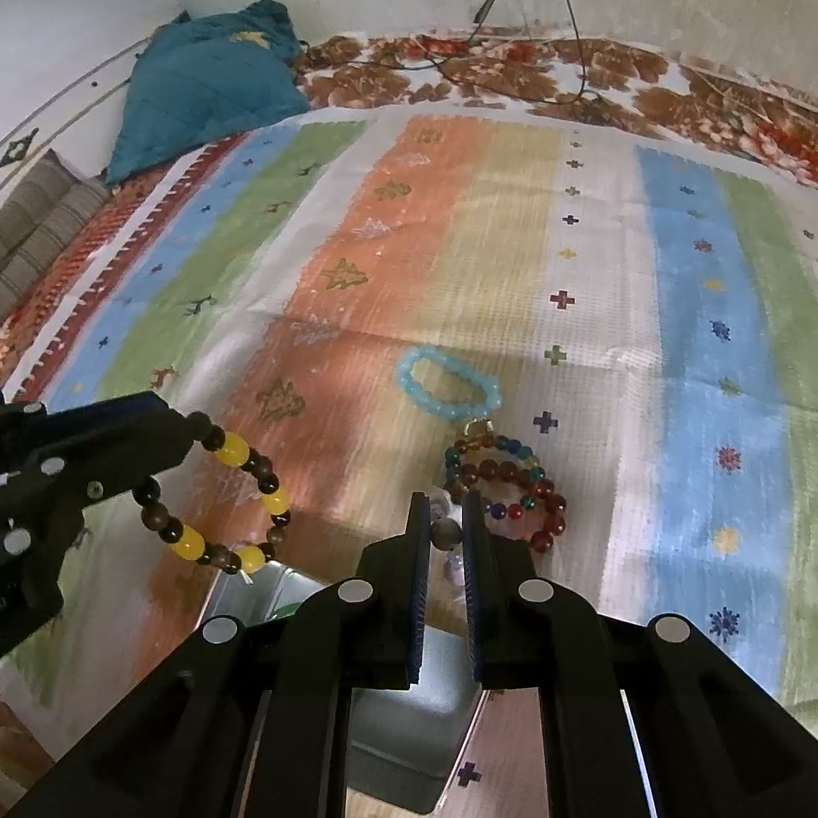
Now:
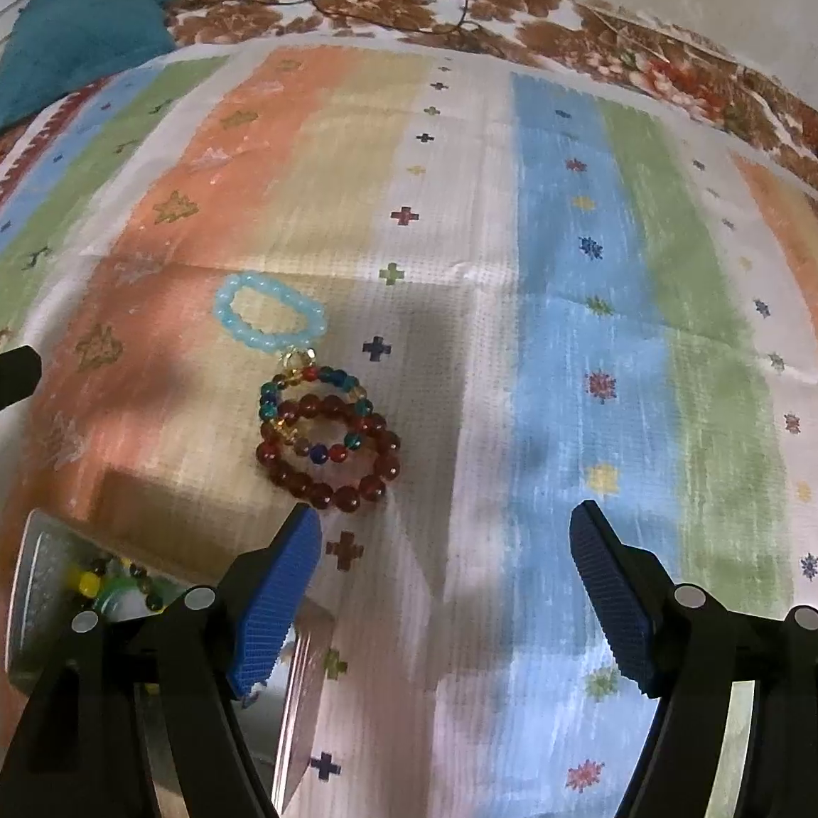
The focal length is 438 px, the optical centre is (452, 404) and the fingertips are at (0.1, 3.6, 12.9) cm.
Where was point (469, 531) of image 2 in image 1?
[618, 580]
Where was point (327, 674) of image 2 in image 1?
[488, 696]
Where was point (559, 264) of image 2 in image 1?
[695, 347]
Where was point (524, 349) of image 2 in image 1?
[668, 428]
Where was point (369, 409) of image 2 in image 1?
[542, 475]
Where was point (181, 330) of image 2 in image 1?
[363, 393]
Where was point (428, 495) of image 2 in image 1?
[587, 550]
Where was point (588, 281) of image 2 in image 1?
[720, 365]
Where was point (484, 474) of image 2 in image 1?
[632, 534]
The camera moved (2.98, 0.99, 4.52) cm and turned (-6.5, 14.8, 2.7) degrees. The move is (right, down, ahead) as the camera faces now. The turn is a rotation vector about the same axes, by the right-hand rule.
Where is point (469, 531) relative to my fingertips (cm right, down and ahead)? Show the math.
In image 1: (618, 580)
Lens distortion: too large to triangulate
Estimated depth ≈ 20.9 cm
Right of the camera = (x - centre x) * depth / focal length = (469 - 452) * 20.9 / 438 = 0.8 cm
Down from the camera = (y - centre y) * depth / focal length = (531 - 404) * 20.9 / 438 = 6.1 cm
Offset = (right, down, depth) - fingertips = (0.8, 6.1, 20.9) - (0.1, 3.6, 12.9) = (0.7, 2.5, 8.0) cm
Is that point where the fingertips would close? no
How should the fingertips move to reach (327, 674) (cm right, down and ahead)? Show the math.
In image 1: (488, 696)
Lens distortion: too large to triangulate
Estimated depth ≈ 17.1 cm
Right of the camera ≈ -5.8 cm
Down from the camera ≈ 12.7 cm
Offset = (right, down, depth) - fingertips = (-5.8, 12.7, 17.1) - (0.1, 3.6, 12.9) = (-5.9, 9.1, 4.2) cm
Is that point where the fingertips would close? no
